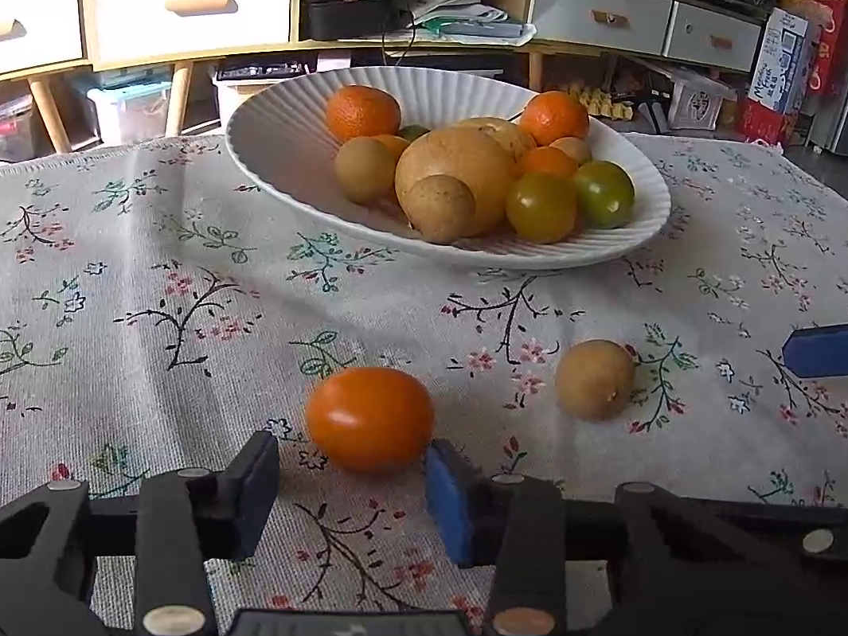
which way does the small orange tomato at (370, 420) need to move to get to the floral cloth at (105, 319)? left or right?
Left.
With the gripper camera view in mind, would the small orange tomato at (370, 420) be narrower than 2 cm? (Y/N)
N.
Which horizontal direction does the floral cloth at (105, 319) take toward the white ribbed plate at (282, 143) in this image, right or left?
Right.
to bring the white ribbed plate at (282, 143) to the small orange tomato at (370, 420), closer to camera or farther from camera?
Closer.
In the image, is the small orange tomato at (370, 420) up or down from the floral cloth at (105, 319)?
Down.
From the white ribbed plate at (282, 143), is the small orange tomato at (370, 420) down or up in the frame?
Down.
